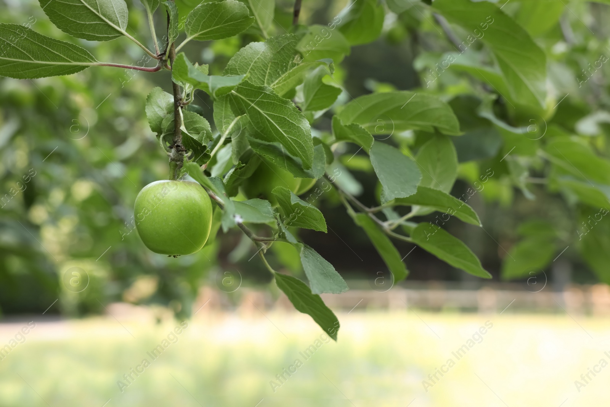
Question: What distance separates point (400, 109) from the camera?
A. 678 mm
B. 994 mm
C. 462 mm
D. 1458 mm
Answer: A

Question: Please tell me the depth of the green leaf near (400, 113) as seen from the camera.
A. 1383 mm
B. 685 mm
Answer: B

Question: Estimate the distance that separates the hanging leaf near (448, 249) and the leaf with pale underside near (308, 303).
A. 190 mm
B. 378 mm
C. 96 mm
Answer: A

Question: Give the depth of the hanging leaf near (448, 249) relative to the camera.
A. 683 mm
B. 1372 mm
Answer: A

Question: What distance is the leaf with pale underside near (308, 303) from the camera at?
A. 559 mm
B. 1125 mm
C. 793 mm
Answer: A

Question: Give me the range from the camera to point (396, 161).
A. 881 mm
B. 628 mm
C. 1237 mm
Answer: B

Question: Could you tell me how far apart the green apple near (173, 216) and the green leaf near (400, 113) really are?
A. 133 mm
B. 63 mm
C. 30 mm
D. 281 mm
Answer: D

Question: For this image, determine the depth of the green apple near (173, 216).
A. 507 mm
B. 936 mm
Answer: A

